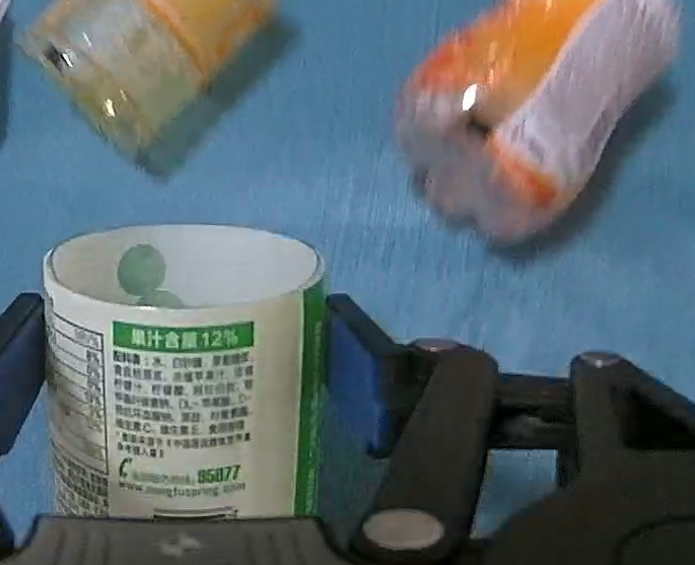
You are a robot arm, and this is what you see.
The spot at [676, 422] and the spot at [24, 258]: distance (centimetres)? Format: JSON
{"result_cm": 24.5}
Which of these is closer to the viewer: the spot at [676, 422] or the spot at [169, 280]? Format: JSON
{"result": "spot at [676, 422]"}
What's the depth to the spot at [550, 193] (centimetres)? Format: JSON
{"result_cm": 20.0}
Estimate the distance from the camera to the spot at [183, 187]. Use centimetres. Format: JSON
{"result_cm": 26.8}
At what distance from the camera does the spot at [324, 99] appear (centimetres)? Format: JSON
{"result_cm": 27.0}
